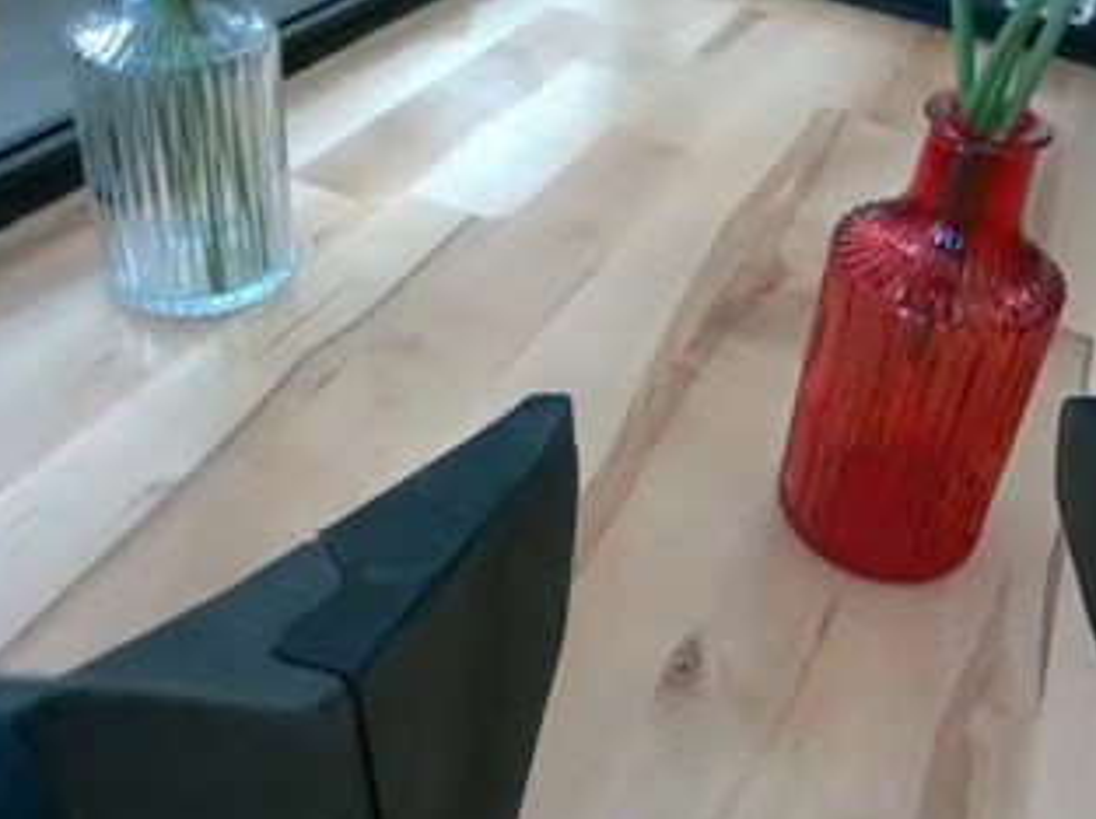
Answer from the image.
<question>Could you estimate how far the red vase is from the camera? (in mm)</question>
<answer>about 262 millimetres</answer>
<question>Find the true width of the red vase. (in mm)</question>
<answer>about 55 millimetres</answer>
